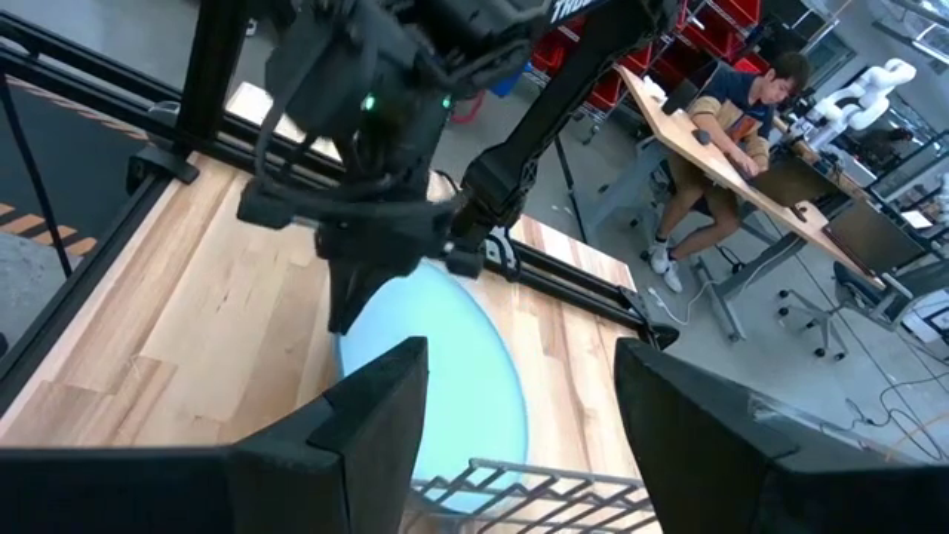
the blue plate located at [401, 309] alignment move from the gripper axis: Left: 9 cm, then down: 16 cm.
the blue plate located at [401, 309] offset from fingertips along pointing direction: 35 cm.
